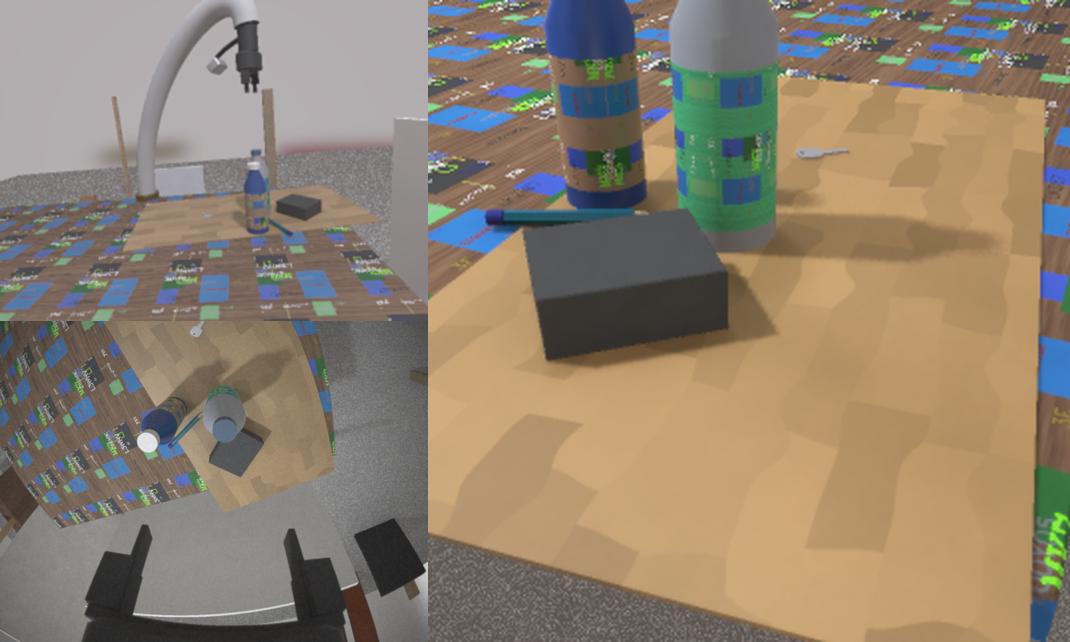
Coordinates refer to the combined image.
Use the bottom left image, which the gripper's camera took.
* **the pencil seen at (184, 430) depth estimate:** 42.2 centimeters.
* **the key seen at (197, 330) distance to camera:** 30.5 centimeters.
* **camera-to-bottle seen at (224, 409) distance:** 24.9 centimeters.
* **the box seen at (236, 452) camera range:** 41.9 centimeters.
* **the point at (13, 450) vs the point at (153, 413) farther:** The point at (13, 450).
* **measured depth of the point at (35, 351):** 29.2 centimeters.
* **the point at (185, 373) depth value:** 35.9 centimeters.
* **the key seen at (197, 330) distance from the bottle seen at (224, 409):** 20.8 centimeters.
